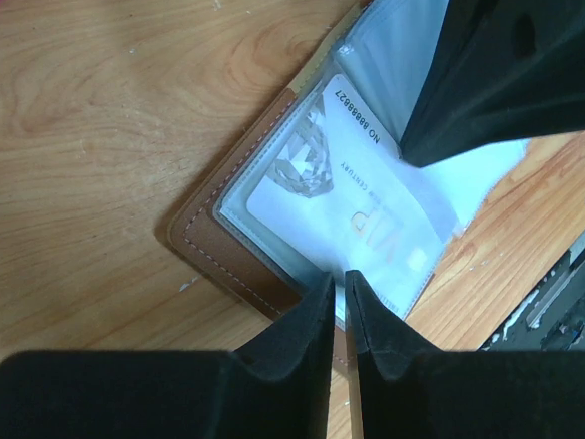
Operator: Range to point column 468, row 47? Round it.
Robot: Roughly 4 inches.
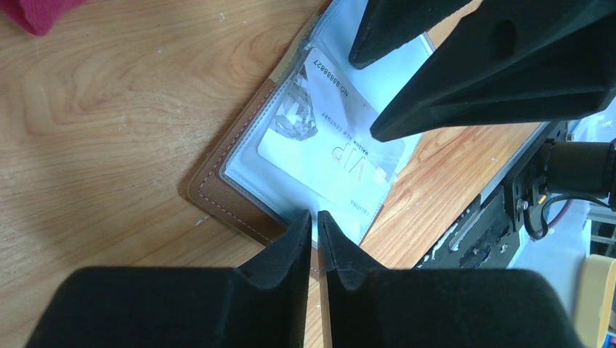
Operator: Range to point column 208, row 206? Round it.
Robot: Roughly 5 inches.
